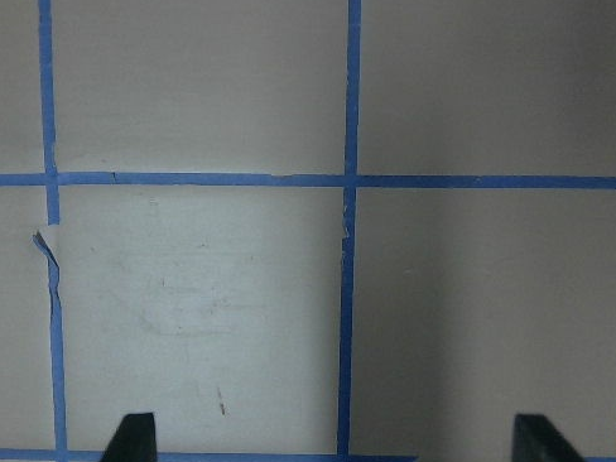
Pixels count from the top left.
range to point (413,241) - 0.479 meters
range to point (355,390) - 0.497 meters
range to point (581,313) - 0.492 meters
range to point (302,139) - 0.464 meters
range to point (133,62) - 0.451 meters
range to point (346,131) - 0.464 meters
